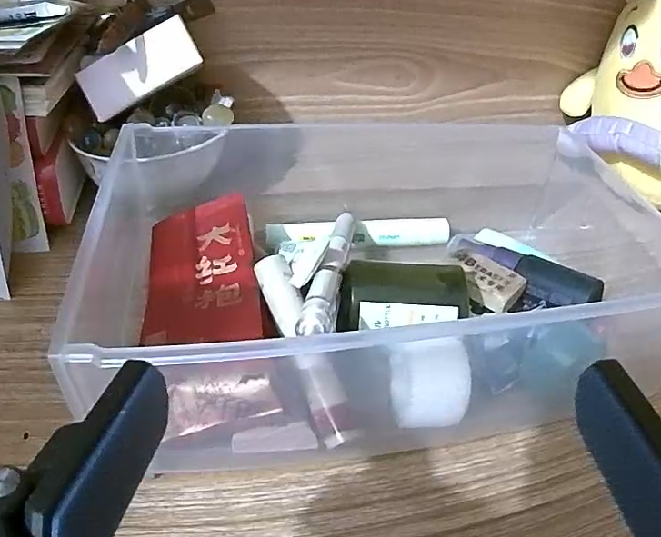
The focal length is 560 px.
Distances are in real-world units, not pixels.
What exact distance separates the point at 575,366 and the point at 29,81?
29.8 cm

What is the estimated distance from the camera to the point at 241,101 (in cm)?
39.6

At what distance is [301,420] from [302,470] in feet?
0.117

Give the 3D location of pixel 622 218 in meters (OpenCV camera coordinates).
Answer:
(0.152, -0.024, 0.263)

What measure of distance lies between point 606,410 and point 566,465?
0.145m

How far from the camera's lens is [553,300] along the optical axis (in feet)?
0.846

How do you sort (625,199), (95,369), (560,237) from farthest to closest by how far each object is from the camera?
(560,237) > (625,199) > (95,369)

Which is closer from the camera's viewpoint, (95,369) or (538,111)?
(95,369)

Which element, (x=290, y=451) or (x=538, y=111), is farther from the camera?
(x=538, y=111)

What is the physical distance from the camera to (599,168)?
27.8cm

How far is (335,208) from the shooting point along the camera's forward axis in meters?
0.322

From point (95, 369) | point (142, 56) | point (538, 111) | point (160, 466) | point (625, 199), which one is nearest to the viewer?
point (95, 369)

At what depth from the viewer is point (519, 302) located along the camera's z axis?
26.9 cm

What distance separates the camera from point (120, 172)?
0.237m

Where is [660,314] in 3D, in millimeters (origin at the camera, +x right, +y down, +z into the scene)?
(128, 21, 191)

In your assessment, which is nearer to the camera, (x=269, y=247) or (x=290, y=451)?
(x=290, y=451)

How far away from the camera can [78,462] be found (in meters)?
0.077

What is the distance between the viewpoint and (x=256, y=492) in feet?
0.661

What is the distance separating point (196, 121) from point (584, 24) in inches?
12.95

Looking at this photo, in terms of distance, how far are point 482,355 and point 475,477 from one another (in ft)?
0.205

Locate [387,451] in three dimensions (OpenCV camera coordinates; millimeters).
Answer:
(22, 74, 216)

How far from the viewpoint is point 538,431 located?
22.8 centimetres

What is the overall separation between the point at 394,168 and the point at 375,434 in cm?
16.1
